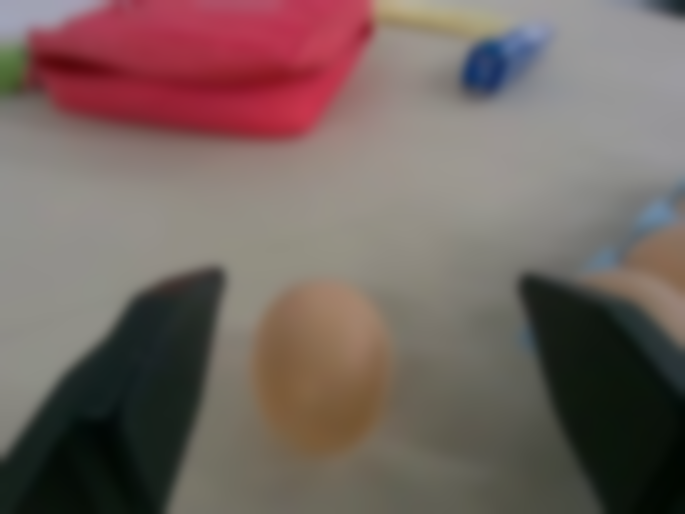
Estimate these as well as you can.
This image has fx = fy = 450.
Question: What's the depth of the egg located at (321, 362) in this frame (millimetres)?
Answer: 112 mm.

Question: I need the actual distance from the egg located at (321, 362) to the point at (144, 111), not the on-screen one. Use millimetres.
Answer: 233 mm.

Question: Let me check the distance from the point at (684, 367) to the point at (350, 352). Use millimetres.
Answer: 71 mm.

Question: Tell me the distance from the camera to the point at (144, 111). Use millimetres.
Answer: 274 mm.

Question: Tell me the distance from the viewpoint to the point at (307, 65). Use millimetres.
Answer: 253 mm.

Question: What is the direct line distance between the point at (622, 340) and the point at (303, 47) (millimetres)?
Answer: 244 mm.

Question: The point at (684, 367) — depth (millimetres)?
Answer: 61 mm.

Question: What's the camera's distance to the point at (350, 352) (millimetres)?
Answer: 114 mm.

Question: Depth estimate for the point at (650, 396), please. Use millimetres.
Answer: 61 mm.

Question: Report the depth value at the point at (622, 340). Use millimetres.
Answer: 67 mm.

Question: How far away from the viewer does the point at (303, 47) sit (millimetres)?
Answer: 258 mm.

